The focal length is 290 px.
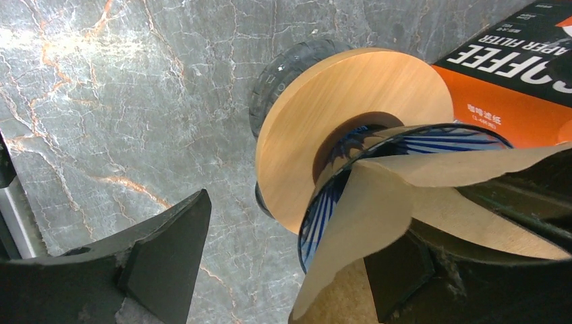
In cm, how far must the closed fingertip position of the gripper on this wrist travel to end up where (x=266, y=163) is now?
1.8

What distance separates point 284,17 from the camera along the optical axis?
0.712 feet

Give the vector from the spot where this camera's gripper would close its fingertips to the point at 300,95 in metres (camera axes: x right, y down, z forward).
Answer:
(0.009, -0.048, -0.013)

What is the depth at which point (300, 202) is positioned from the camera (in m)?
0.169

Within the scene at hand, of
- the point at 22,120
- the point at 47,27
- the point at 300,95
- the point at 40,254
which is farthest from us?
the point at 40,254

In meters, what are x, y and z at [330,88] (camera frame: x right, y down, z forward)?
(0.022, -0.035, 0.139)

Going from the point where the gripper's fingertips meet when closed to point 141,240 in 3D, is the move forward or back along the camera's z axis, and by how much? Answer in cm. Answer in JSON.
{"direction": "back", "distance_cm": 6.6}

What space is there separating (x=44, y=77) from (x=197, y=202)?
0.521 ft

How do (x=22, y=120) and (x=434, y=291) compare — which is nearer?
(x=434, y=291)

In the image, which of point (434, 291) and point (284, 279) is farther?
point (284, 279)

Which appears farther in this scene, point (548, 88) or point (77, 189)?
point (77, 189)

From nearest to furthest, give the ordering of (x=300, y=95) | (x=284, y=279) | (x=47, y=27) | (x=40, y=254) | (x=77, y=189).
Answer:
(x=300, y=95) → (x=47, y=27) → (x=77, y=189) → (x=40, y=254) → (x=284, y=279)

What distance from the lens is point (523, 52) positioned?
0.222 meters

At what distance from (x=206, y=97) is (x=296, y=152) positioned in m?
0.114

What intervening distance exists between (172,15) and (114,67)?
0.180 feet

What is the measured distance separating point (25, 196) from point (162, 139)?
118mm

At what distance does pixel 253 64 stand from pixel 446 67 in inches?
6.67

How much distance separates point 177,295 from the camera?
104 millimetres

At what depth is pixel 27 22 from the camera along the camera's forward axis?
178 mm

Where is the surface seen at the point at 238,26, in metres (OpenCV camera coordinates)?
(-0.034, -0.099, 0.212)

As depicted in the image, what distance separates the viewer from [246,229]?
0.313 metres

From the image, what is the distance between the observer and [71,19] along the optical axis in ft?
0.601

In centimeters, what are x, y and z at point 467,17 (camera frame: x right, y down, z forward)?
(16.3, -13.0, 25.7)

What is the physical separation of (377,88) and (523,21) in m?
0.211

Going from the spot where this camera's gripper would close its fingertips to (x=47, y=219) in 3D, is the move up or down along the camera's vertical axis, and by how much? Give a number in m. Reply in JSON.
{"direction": "down", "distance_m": 0.031}

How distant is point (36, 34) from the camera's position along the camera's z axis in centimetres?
18.2

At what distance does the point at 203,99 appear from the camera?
0.231 m
